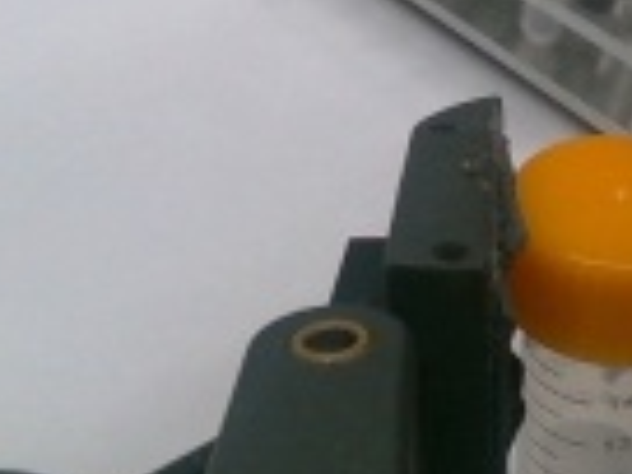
How far is pixel 443,39 from me, looking through this camera? (in cm) -> That's 39.1 centimeters.
Which one is more distant from the lens: pixel 67,457 or pixel 564,239? -> My answer is pixel 67,457.
What depth would a depth sensor at the camera report for pixel 369,406? (in cm) -> Pixel 369,406 sits about 6.6 centimeters away.
